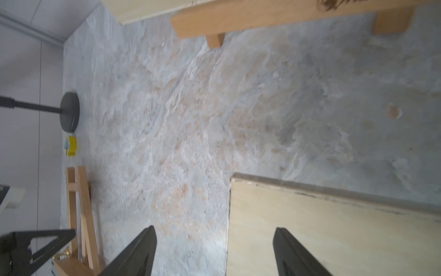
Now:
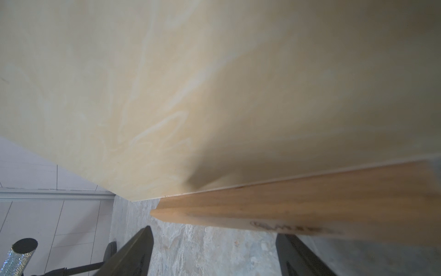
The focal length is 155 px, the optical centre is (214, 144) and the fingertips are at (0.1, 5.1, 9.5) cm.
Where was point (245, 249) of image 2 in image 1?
[255, 79]
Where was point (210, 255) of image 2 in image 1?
[216, 88]
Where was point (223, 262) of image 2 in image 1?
[229, 91]
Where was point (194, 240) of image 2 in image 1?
[198, 78]
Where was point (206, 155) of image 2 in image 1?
out of view
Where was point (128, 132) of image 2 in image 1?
out of view
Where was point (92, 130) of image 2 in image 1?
out of view
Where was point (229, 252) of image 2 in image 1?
[237, 83]
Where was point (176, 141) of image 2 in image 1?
out of view
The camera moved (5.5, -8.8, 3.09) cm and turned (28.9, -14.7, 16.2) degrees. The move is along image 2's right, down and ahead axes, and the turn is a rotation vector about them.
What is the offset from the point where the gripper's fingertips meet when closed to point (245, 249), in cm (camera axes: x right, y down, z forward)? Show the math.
Same point in image 1: (255, 79)
Lens distortion: small, but non-square pixels can throw off triangulation
Estimated depth ≈ 14.4 cm
Right of the camera ≈ 2.9 cm
Down from the camera ≈ 9.1 cm
Offset = (right, down, depth) - fingertips = (2.9, 9.1, 14.4) - (0.1, 5.1, 9.5) = (2.8, 4.0, 4.9) cm
Between the fingers? no
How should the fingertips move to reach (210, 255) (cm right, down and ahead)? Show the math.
Same point in image 1: (216, 88)
Lens distortion: small, but non-square pixels can throw off triangulation
Estimated depth ≈ 17.7 cm
Right of the camera ≈ -0.4 cm
Down from the camera ≈ 11.8 cm
Offset = (right, down, depth) - fingertips = (-0.4, 11.8, 17.7) - (0.1, 5.1, 9.5) = (-0.5, 6.7, 8.2) cm
Between the fingers? no
